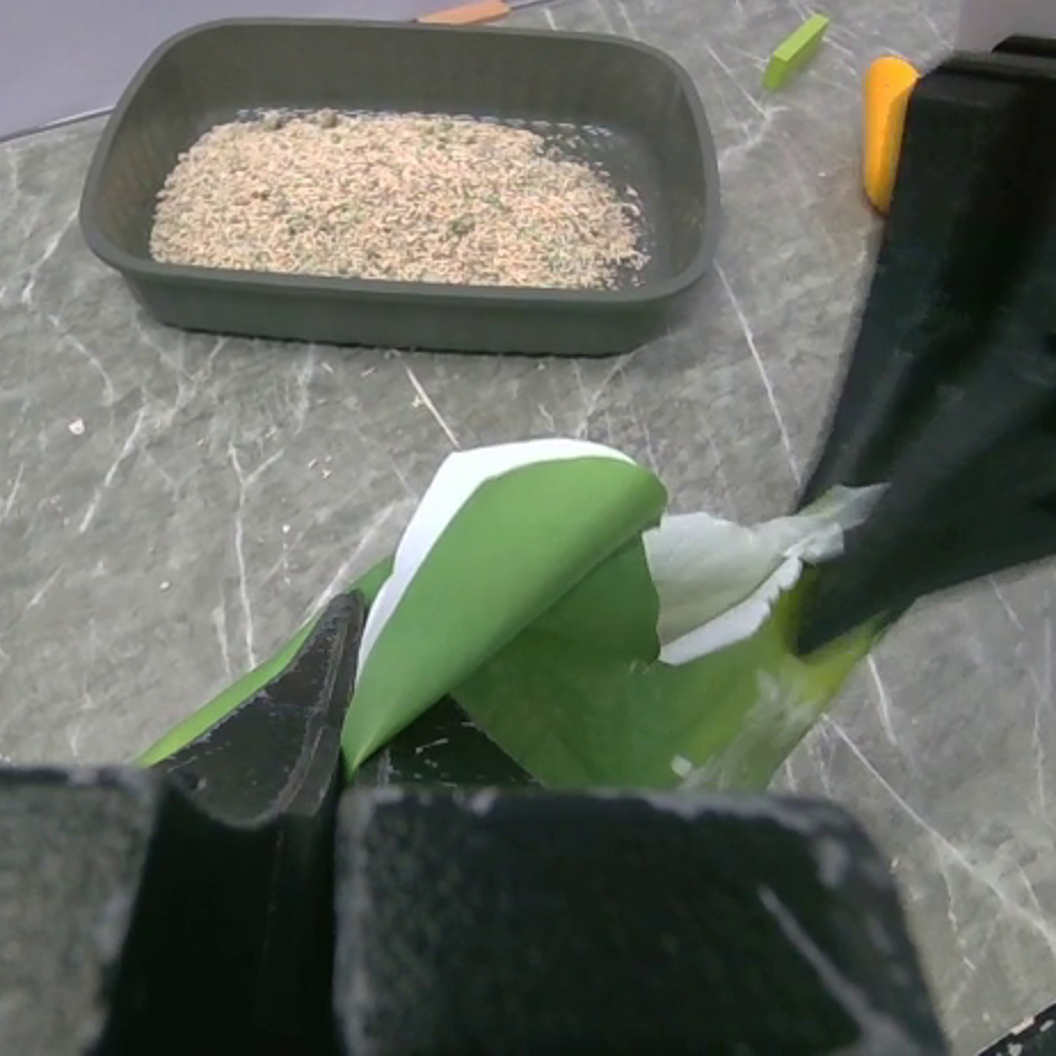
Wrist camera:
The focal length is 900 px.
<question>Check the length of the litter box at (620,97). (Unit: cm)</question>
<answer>35.5</answer>
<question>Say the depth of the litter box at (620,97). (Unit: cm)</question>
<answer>60.3</answer>
